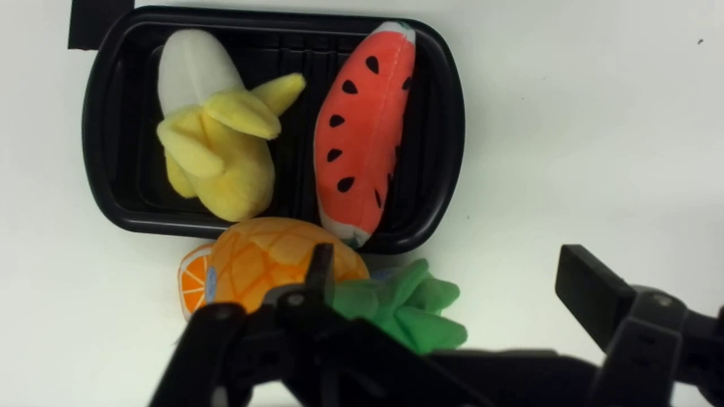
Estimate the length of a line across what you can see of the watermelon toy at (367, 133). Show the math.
Physical size ~ 5.4 cm
Opposite edges: (316, 124), (401, 139)
Size in pixels = sqrt((401 - 316)**2 + (139 - 124)**2) = 86 px
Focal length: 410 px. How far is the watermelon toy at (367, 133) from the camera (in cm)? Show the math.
Depth = focal length * physical size / size in pixels = 410 * 5.4 / 86 = 25.7 cm
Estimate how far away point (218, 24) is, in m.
0.277
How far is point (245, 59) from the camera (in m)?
0.302
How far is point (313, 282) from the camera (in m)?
0.127
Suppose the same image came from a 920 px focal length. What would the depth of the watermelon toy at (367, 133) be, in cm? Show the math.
Depth = focal length * physical size / size in pixels = 920 * 5.4 / 86 = 57.8 cm
